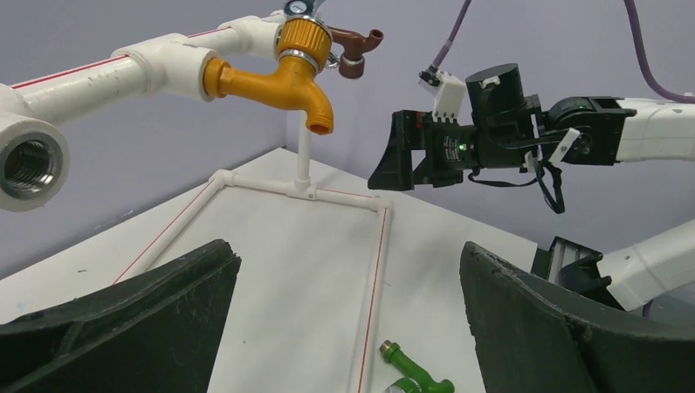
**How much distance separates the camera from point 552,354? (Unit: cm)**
Roughly 7.3 centimetres

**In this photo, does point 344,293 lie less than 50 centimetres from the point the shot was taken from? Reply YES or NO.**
NO

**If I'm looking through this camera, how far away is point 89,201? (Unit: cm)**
Roughly 67.1 centimetres

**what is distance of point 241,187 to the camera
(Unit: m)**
Roughly 0.862 metres

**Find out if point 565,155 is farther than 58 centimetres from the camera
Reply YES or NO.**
NO

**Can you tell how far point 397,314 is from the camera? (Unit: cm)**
Roughly 58.6 centimetres

